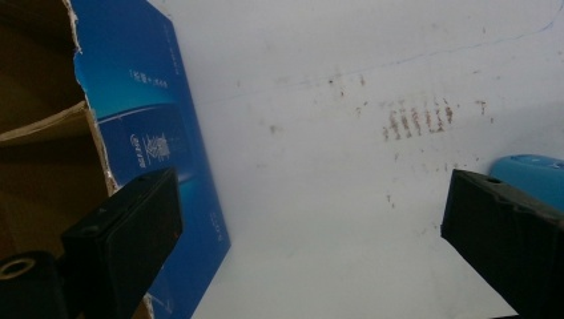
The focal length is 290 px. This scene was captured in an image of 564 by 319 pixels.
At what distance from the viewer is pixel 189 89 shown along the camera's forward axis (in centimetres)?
29.6

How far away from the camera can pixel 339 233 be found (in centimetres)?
31.8

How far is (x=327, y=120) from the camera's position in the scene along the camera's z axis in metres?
0.299

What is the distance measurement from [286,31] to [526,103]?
0.822 ft

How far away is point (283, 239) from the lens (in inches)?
12.71

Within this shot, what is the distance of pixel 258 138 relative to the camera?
30.6cm

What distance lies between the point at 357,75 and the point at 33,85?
28.0cm

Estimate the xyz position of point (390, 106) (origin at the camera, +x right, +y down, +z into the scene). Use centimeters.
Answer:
(11.0, -5.4, 29.4)

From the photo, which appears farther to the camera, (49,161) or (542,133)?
(542,133)

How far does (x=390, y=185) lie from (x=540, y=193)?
121 mm

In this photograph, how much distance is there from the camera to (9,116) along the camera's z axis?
203 millimetres

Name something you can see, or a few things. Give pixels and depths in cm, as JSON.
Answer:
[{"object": "bottle", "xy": [532, 174], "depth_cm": 25.0}]

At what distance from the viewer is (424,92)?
290 millimetres

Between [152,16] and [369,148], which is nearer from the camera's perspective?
[152,16]

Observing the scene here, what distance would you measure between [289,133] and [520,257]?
24.8 centimetres

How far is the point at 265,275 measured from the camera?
331mm

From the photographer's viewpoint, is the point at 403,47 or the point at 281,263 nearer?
the point at 403,47

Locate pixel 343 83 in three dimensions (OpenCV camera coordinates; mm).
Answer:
(62, -78, 293)
